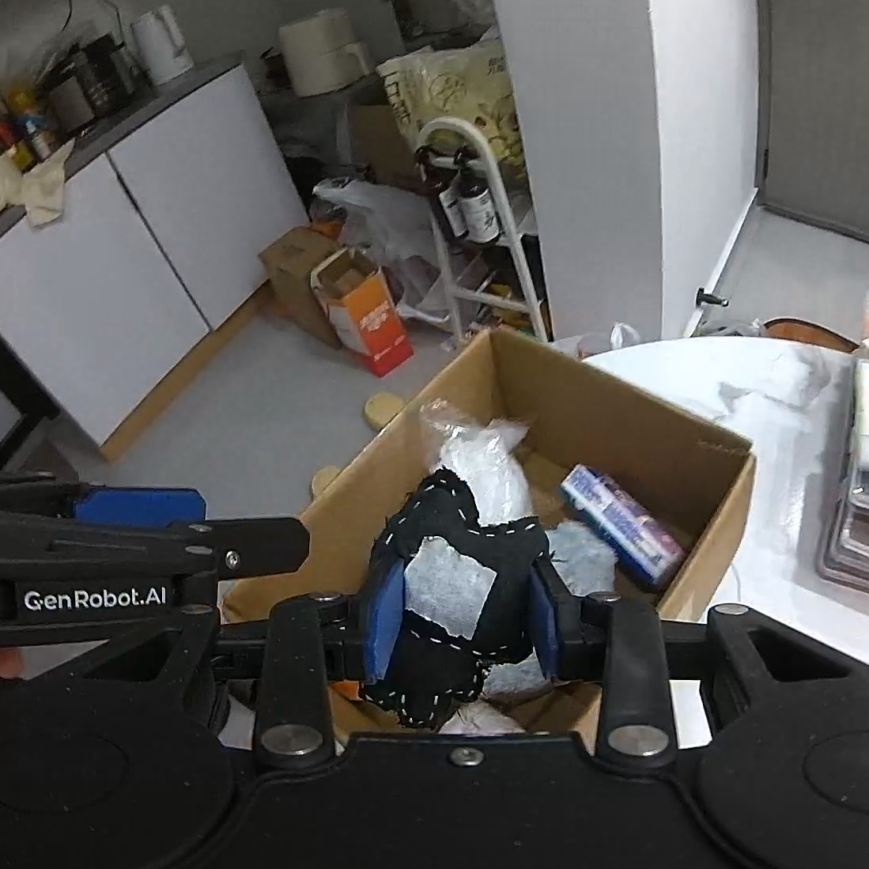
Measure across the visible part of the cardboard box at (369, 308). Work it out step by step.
Real span ≈ 15.7 cm
Endpoints: (334, 328), (391, 296)
Span in the image = √((391 − 334)² + (328 − 296)²) = 65 px
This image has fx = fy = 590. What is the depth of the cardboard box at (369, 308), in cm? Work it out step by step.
Distance = focal length × real span ÷ span in the image = 590 × 15.7 ÷ 65 = 142.5 cm
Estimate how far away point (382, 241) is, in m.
1.384
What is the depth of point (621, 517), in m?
0.277
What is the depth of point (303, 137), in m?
1.688
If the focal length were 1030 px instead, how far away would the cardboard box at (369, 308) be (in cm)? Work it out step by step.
Distance = focal length × real span ÷ span in the image = 1030 × 15.7 ÷ 65 = 248.8 cm
